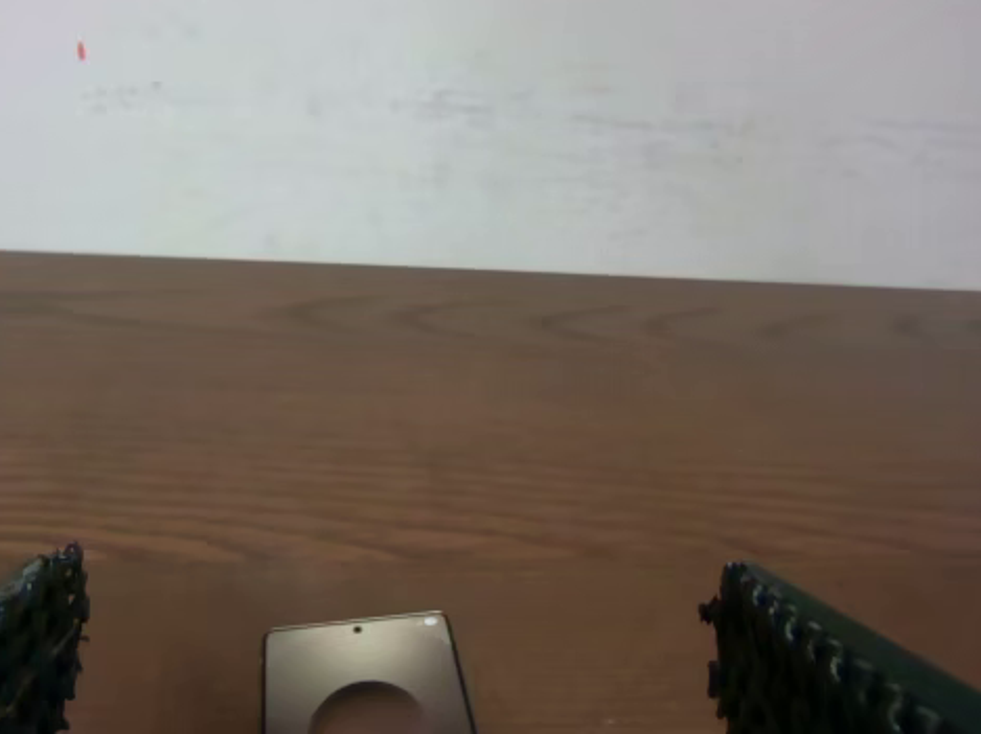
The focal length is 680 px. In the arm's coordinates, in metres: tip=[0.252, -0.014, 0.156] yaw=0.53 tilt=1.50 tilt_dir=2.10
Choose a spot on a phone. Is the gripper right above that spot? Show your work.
Phone: at (364, 682)
Where the gripper would land: below the picture
Offset right in the picture ≈ -0.005 m
Offset up in the picture ≈ 0.099 m
Picture right, in the arm's axes = (cos(yaw), sin(yaw)) = (cos(0.53), sin(0.53)) = (0.863, 0.506)
Picture up, in the arm's axes = (-sin(yaw), cos(yaw)) = (-0.506, 0.863)
Move = offset right × picture right + offset up × picture up = -0.005 × (0.863, 0.506) + 0.099 × (-0.506, 0.863) = (-0.054, 0.083) m
Goal = tip + move = (0.252, -0.014) + (-0.054, 0.083) = (0.198, 0.069) m
Distance to move = √((-0.054)² + 0.083²) = 0.099 m
Lined up (within 0.02 m)? 0.099 ≥ 0.02, so no
